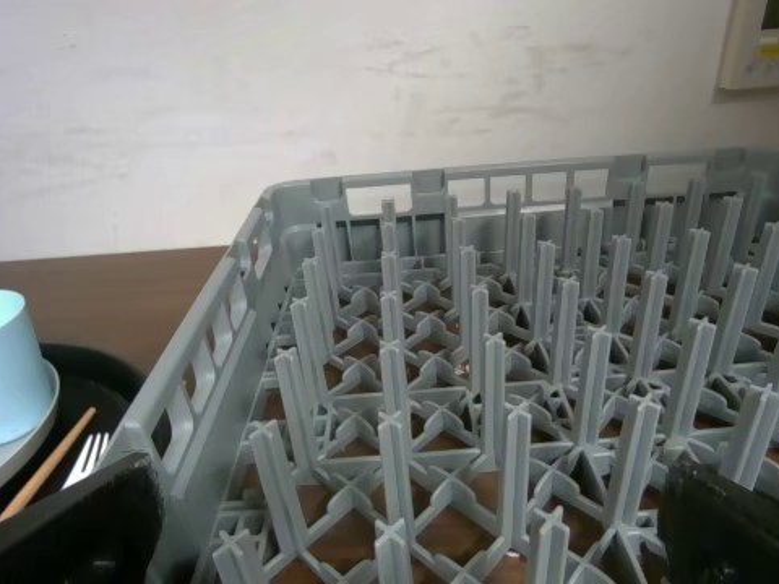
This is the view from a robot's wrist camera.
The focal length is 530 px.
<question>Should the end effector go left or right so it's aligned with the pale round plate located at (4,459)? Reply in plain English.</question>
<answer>Left!</answer>
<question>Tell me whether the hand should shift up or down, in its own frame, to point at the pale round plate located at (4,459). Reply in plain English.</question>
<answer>The gripper should go down.</answer>
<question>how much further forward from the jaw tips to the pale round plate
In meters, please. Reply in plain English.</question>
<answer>Close to 0.18m.</answer>
